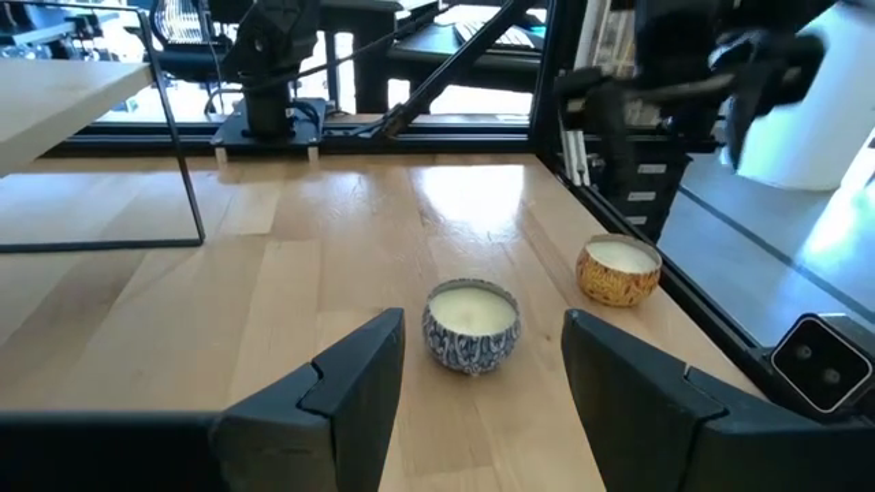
Exceeds 0.025 meters in width: the blue-patterned tin candle holder?
yes
Along the viewing direction, how far away is the blue-patterned tin candle holder? Measure in m.
0.270 meters
